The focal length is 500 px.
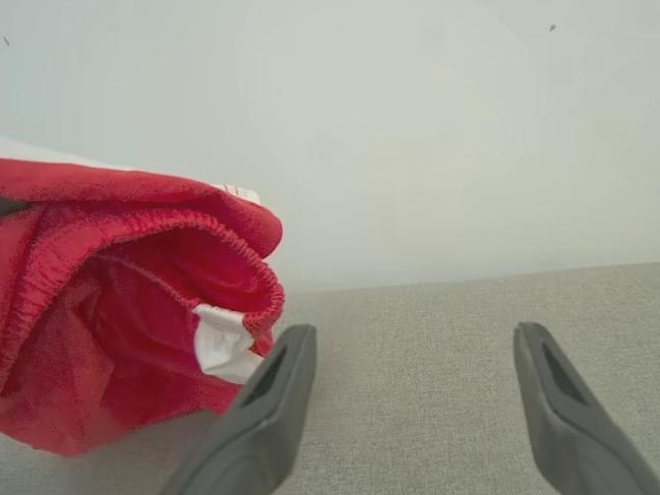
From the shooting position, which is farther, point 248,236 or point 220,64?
point 220,64

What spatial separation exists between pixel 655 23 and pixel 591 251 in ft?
0.853

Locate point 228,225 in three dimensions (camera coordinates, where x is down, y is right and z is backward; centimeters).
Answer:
(-0.9, -4.2, -22.4)

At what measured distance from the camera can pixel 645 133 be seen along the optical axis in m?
0.509

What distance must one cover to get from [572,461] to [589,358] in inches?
11.50

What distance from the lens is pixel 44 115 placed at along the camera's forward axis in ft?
1.987

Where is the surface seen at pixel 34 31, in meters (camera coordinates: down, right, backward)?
(-0.215, -0.290, -0.567)

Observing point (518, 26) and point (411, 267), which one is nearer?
point (518, 26)

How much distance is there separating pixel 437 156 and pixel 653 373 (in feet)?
1.098

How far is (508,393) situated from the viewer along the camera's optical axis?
0.995 ft

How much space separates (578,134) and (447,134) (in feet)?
0.477

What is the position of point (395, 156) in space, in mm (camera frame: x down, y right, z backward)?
(-103, 74, -566)

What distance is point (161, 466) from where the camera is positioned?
0.309 metres

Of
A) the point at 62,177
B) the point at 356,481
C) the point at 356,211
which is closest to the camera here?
the point at 62,177

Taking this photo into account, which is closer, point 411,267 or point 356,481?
point 356,481

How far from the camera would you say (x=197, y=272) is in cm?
23.3

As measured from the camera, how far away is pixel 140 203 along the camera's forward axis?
207mm

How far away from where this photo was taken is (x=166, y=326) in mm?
246

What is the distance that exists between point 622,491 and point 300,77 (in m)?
0.533

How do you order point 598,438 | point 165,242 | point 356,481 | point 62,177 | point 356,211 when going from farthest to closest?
1. point 356,211
2. point 356,481
3. point 165,242
4. point 62,177
5. point 598,438

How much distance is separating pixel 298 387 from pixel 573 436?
1.93 inches

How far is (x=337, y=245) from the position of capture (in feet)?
2.061

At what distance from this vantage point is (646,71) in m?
0.483
